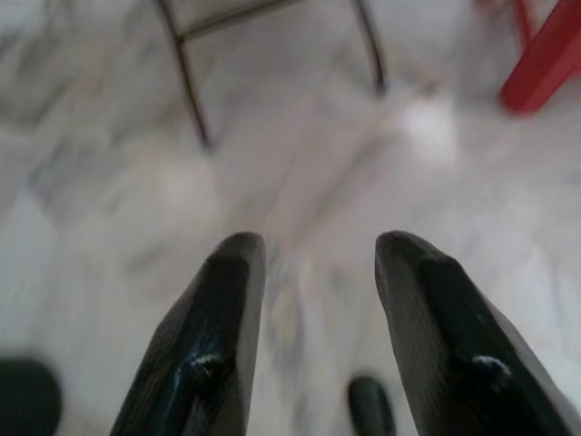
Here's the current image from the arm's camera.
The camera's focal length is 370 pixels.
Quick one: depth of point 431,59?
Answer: 879 millimetres
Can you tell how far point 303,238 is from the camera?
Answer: 794 millimetres
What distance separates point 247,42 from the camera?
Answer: 967 millimetres
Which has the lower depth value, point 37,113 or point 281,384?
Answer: Point 281,384
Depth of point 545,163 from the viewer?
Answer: 806 millimetres
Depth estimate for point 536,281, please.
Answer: 690 millimetres
